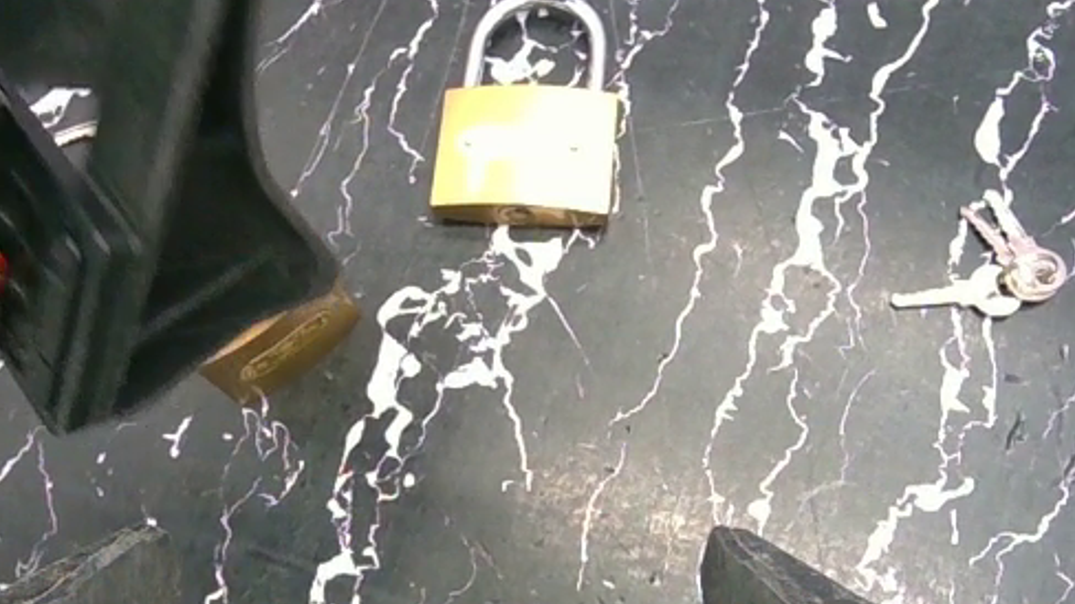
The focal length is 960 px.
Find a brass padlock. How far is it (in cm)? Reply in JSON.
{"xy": [529, 133], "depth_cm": 35.6}
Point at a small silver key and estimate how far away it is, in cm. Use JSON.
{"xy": [976, 294], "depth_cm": 33.5}
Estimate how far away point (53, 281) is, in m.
0.17
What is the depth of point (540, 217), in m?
0.36
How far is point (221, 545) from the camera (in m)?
0.35
